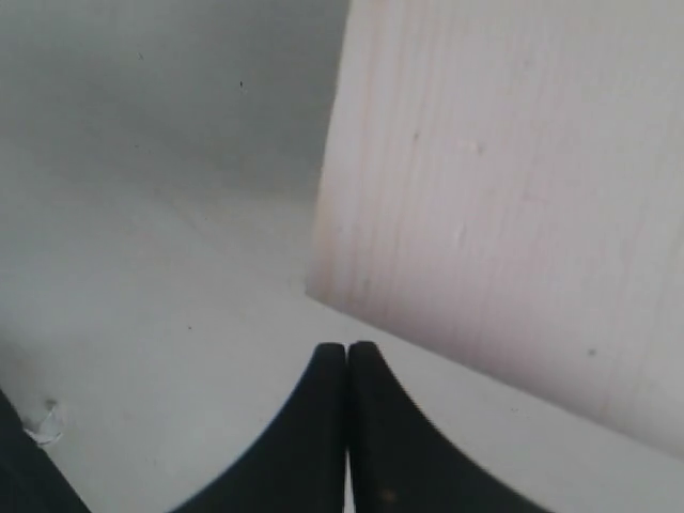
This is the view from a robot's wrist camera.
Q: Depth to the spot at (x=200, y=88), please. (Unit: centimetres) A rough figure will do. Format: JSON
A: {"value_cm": 24}
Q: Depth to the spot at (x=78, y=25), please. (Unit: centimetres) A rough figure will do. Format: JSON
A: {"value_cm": 28}
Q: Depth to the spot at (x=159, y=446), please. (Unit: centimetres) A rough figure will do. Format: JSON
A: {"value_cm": 27}
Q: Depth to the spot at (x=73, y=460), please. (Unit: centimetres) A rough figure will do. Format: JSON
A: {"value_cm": 31}
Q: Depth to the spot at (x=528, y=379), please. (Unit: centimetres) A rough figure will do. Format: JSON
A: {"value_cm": 9}
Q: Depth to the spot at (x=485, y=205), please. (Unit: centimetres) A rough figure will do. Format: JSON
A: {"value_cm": 9}
